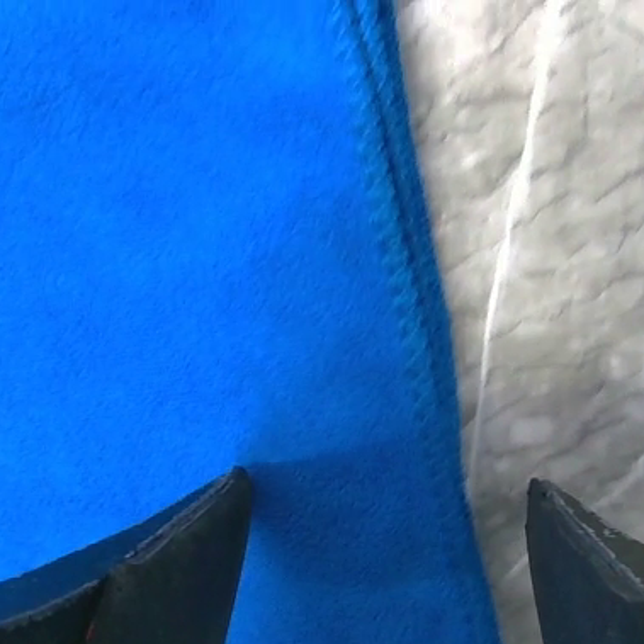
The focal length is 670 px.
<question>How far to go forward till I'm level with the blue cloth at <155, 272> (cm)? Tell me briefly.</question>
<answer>About 3 cm, forward only.</answer>
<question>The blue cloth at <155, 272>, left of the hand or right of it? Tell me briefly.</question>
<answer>Pretty sure it's left.</answer>
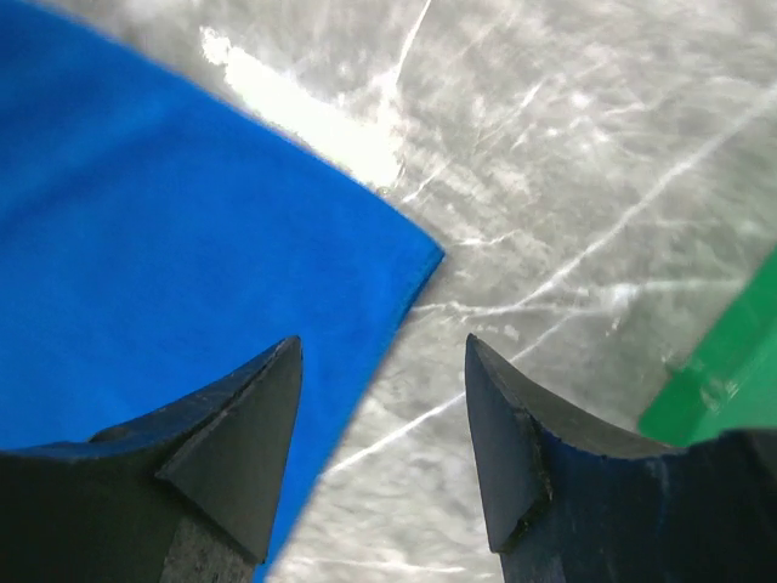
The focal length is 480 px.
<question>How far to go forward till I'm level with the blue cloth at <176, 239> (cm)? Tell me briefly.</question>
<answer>About 10 cm, forward only.</answer>
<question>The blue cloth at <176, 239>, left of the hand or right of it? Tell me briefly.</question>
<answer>Pretty sure it's left.</answer>
